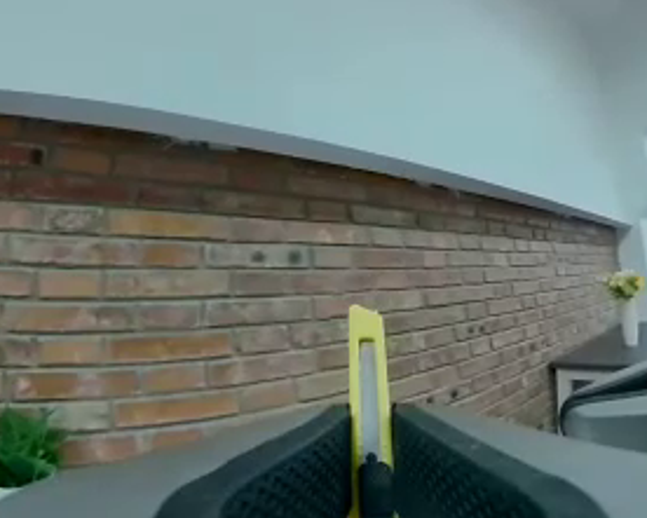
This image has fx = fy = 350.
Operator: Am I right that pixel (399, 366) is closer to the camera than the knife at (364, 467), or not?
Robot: no
